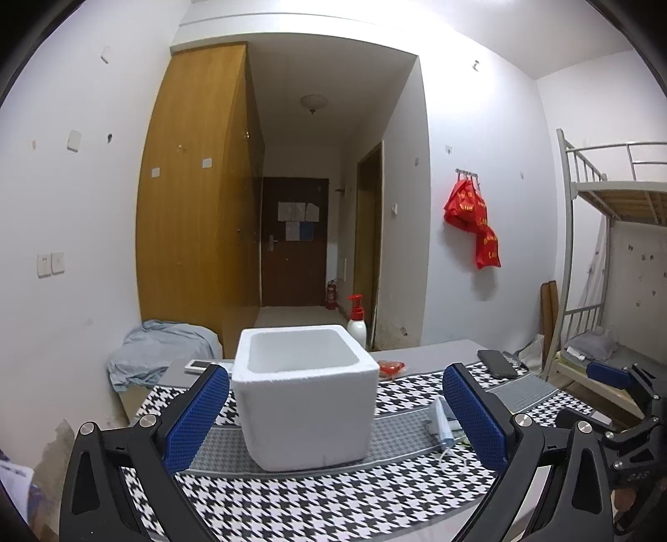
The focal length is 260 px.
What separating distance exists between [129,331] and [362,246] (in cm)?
254.3

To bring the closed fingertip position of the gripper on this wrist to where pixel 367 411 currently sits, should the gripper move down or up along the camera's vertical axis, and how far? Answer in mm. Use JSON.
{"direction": "down", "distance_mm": 121}

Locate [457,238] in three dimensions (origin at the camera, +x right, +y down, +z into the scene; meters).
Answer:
(0.809, -0.339, 1.538)

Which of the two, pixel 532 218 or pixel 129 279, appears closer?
pixel 129 279

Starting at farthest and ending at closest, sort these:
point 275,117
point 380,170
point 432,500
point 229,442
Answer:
1. point 275,117
2. point 380,170
3. point 229,442
4. point 432,500

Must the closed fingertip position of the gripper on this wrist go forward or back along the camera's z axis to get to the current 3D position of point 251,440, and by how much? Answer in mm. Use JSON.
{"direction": "forward", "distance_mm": 137}

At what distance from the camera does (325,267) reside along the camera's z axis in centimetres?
411.7

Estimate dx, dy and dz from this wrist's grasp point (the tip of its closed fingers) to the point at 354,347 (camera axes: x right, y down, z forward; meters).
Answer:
(0.027, 0.048, 0.228)

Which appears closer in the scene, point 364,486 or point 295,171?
point 364,486

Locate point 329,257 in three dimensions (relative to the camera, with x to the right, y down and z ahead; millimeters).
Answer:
(-89, -523, 4104)

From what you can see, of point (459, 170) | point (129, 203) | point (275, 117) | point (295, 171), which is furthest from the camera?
point (295, 171)

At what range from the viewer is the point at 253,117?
6.738 feet

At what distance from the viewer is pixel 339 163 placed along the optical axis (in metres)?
3.83

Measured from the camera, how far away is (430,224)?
4.908ft

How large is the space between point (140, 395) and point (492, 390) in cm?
140.5

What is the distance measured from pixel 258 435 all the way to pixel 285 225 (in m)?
3.86

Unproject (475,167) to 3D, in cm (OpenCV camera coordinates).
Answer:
(99.3, -87.1, 147.5)

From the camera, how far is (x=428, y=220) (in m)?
1.51

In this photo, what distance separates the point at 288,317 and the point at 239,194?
1.98 metres

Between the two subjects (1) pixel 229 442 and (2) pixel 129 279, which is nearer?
(1) pixel 229 442

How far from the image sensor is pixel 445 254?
1539 millimetres

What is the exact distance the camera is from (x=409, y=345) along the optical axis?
1.78 meters

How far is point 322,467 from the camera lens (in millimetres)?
306

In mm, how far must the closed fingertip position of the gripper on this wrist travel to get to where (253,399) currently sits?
179

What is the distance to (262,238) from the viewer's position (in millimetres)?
3835

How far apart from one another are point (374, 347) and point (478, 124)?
7.277 ft

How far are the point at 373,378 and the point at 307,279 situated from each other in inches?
151.36
